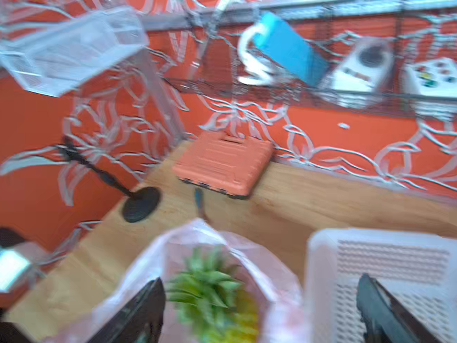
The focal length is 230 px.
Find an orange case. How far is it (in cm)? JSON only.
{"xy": [222, 163], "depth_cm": 66.3}
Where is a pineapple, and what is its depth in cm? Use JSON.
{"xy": [215, 307], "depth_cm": 28.5}
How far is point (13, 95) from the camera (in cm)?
52.3
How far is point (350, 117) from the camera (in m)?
0.549
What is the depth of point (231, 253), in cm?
30.9
